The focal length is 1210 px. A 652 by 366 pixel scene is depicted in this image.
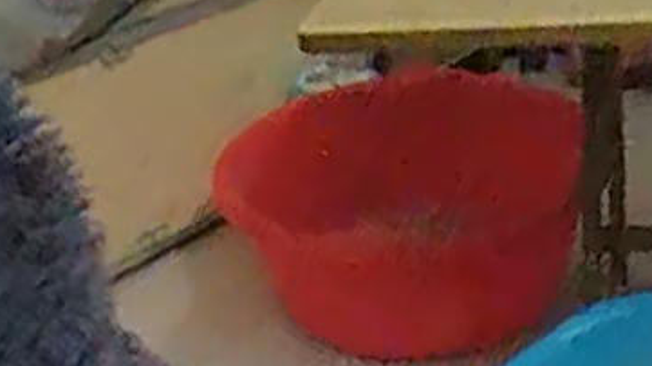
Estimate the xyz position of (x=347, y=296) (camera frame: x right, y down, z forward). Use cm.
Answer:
(2.6, 13.5, 142.8)

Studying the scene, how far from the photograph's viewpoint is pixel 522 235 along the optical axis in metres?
1.37

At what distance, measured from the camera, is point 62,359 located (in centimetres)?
25.6

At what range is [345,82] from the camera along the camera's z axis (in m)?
1.57

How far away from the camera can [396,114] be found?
147.1cm

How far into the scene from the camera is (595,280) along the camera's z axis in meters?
1.33

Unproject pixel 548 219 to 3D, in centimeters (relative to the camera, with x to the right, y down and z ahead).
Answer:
(24.8, 4.0, 133.2)

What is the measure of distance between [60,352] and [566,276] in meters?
1.16

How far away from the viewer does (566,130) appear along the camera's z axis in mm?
1241

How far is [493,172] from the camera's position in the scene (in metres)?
1.42

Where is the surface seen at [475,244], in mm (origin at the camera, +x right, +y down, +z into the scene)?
(178, 73, 1423)

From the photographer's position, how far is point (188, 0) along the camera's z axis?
1736 millimetres

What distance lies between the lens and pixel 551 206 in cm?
131.7

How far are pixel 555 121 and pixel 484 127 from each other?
0.15 metres
